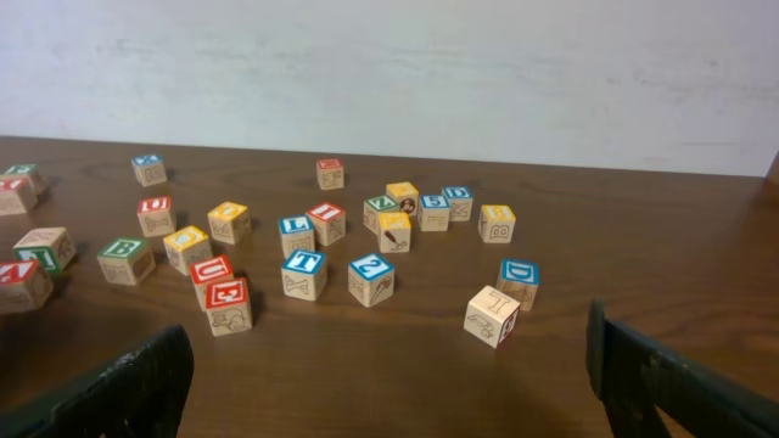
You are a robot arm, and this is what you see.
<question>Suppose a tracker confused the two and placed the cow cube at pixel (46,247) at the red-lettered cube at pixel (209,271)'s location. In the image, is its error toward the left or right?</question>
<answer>Right.</answer>
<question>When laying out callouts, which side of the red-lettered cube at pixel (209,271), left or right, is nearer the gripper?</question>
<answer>Right.</answer>
